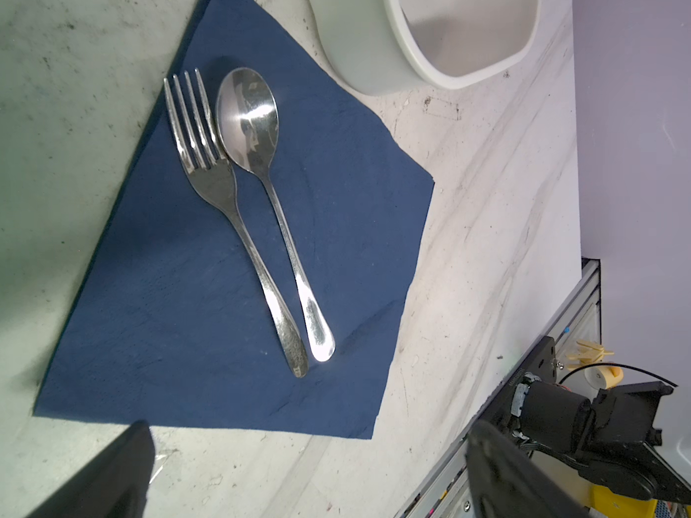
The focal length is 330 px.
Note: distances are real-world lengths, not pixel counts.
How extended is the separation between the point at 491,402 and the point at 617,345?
1.347 ft

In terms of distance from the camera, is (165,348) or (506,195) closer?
(165,348)

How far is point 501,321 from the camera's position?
0.391 meters

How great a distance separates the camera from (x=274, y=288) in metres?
0.188

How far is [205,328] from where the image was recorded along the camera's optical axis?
166mm

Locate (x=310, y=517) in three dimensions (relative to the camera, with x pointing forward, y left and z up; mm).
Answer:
(230, 25, -163)

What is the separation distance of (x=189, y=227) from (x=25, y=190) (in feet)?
0.205

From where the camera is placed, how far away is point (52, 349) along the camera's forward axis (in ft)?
0.419

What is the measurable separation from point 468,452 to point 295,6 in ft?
0.709

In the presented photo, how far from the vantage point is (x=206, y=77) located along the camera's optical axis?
0.154 m

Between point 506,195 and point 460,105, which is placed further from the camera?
point 506,195

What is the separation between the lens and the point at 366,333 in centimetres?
24.5

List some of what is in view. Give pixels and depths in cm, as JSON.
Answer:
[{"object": "fork", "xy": [227, 205], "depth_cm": 16.7}, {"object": "spoon", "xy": [249, 112], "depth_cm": 16.5}, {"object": "white tray", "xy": [361, 35], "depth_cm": 17.3}, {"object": "navy paper napkin", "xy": [165, 293], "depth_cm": 15.2}]

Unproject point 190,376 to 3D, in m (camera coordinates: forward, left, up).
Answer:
(0.163, 0.078, -0.055)

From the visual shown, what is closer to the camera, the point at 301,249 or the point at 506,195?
the point at 301,249

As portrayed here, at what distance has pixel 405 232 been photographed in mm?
265

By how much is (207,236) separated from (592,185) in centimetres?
62.1

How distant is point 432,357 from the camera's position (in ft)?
1.015
